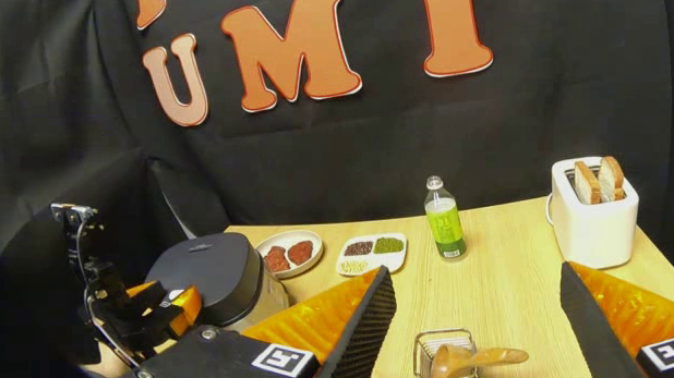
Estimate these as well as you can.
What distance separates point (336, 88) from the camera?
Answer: ~838 millimetres
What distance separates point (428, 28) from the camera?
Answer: ~694 millimetres
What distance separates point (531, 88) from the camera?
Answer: ~679 millimetres
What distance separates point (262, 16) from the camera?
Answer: ~804 millimetres
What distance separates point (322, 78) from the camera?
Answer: ~837 millimetres
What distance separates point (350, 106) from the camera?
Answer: ~855 millimetres
